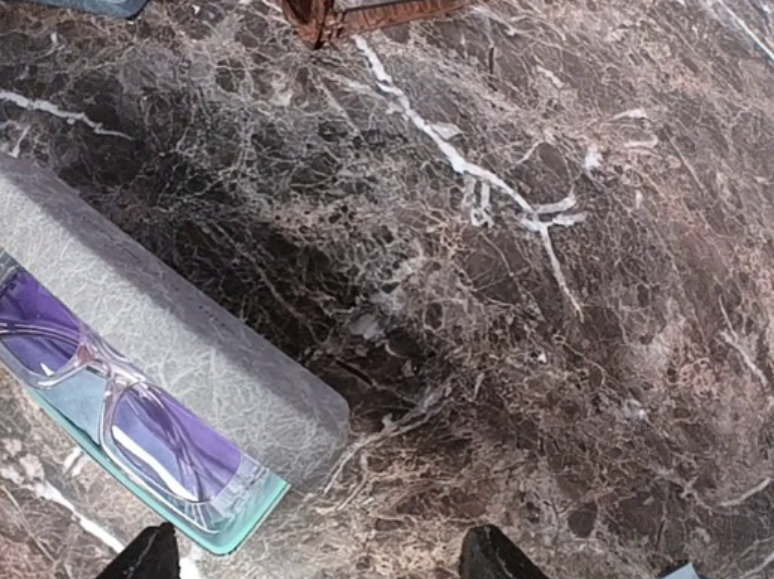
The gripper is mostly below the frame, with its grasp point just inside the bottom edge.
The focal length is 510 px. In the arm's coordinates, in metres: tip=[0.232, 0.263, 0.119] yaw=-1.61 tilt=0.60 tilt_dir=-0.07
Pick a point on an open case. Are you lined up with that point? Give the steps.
Open case: at (138, 308)
Where the gripper would land if lowered vertically: (316, 462)
Gap right in the picture ≈ -0.045 m
Gap up in the picture ≈ 0.053 m
Picture right, in the arm's axes = (cos(yaw), sin(yaw)) = (cos(-1.61), sin(-1.61)) = (-0.039, -0.999)
Picture up, in the arm's axes = (-sin(yaw), cos(yaw)) = (0.999, -0.039)
Move = gap right · picture right + gap up · picture up = -0.045 · (-0.039, -0.999) + 0.053 · (0.999, -0.039) = (0.055, 0.043) m
Goal = tip + move = (0.232, 0.263) + (0.055, 0.043) = (0.287, 0.306) m
Length of the move = √(0.055² + 0.043²) = 0.070 m
Lined up (within 0.02 m)? 0.070 ≥ 0.02, so no
